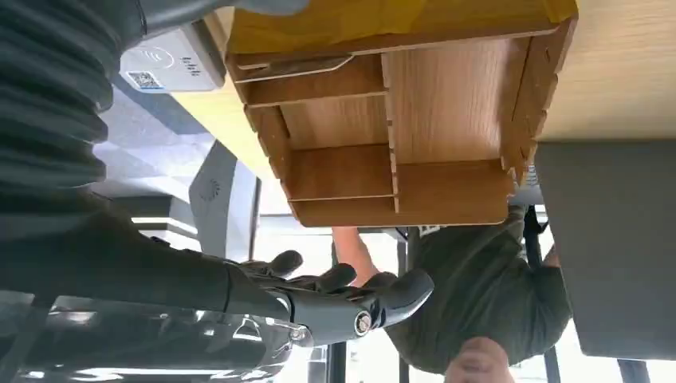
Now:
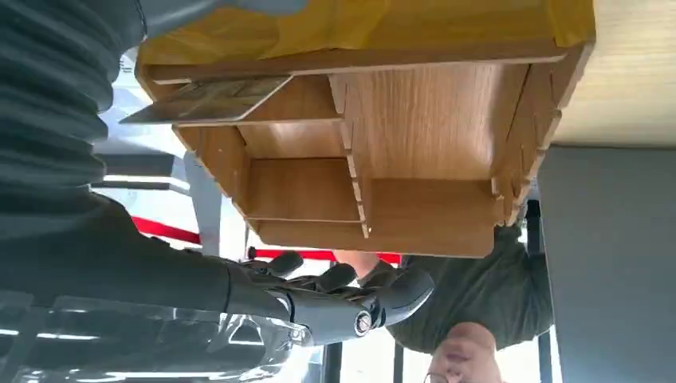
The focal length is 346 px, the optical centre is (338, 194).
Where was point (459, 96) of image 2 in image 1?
[473, 82]
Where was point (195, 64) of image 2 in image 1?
[273, 52]
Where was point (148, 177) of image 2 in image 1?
[146, 218]
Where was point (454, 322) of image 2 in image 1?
[466, 337]
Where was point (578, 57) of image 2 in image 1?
[567, 29]
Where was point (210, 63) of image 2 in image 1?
[285, 51]
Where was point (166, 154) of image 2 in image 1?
[166, 195]
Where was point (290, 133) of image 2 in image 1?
[329, 124]
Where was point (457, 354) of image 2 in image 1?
[473, 366]
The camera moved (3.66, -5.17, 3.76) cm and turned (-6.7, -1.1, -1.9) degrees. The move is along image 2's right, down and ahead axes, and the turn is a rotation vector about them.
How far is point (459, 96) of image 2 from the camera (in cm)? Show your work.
In image 1: (473, 82)
Lens distortion: small
Corrected for the turn = (473, 82) rotated by (6.7, 1.1, 1.9) degrees = (492, 39)
Shift in y = 39 - 96 = -57 px
Pixels from centre = 39 - 194 = -155 px
Depth = (focal length × move down - pixels from centre × move ahead) / shift = (346 × (-5.17) - (-155) × 3.76) / (-57) = (-1788.82 - (-582.8)) / (-57) = -1206.02 / (-57) = 21.2 cm
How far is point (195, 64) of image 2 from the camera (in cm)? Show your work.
In image 1: (273, 52)
Lens distortion: small
Corrected for the turn = (273, 52) rotated by (6.7, 1.1, 1.9) degrees = (282, 1)
Shift in x = 282 - 195 = 87 px
Pixels from centre = 282 - 338 = -56 px
Depth = (focal length × move right - pixels from centre × move ahead) / shift = (346 × 3.66 - (-56) × 3.76) / 87 = (1266.36 - (-210.56)) / 87 = 1476.92 / 87 = 17.0 cm
